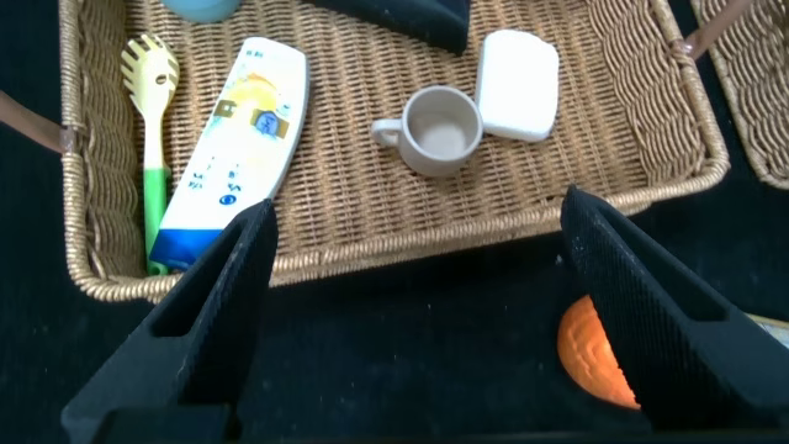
In OpenGL-style texture coordinates with v = 0 at the bottom of the image, which has the smaller v, the white soap-like block seen at x=519, y=61 or the white cup?
the white cup

If you slide a sheet of paper up over the printed photo from its bottom edge, which of the white soap-like block seen at x=519, y=61 or the white cup gets hidden first?
the white cup

